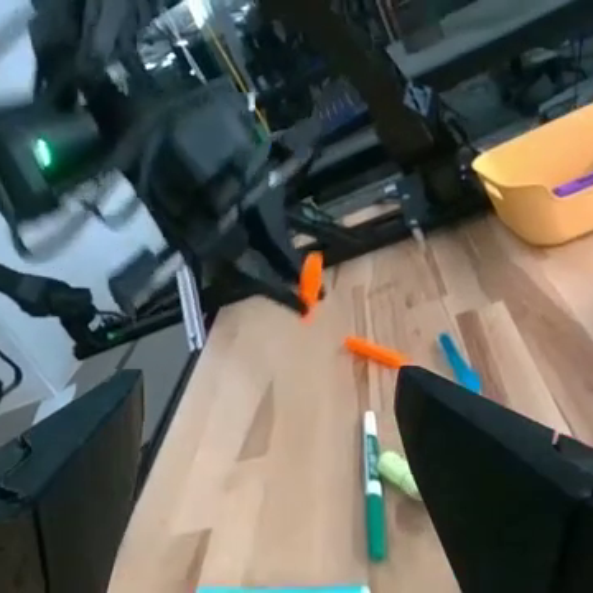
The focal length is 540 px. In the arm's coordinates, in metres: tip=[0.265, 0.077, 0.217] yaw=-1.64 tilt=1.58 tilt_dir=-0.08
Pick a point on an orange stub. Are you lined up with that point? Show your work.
Orange stub: at (310, 275)
Going straight down, the gripper lands: below the picture
Gap right in the picture: about 0.016 m
Gap up in the picture: about 0.234 m
Picture right, in the arm's axes = (cos(yaw), sin(yaw)) = (cos(-1.64), sin(-1.64)) = (-0.069, -0.998)
Picture up, in the arm's axes = (-sin(yaw), cos(yaw)) = (0.998, -0.069)
Move = gap right * picture right + gap up * picture up = 0.016 * (-0.069, -0.998) + 0.234 * (0.998, -0.069) = (0.232, -0.032) m
New position = tip + move = (0.265, 0.077) + (0.232, -0.032) = (0.497, 0.045) m
Length of the move = sqrt(0.232^2 + (-0.032)^2) = 0.234 m
Lined up (within 0.02 m)? 0.234 >= 0.02, so no
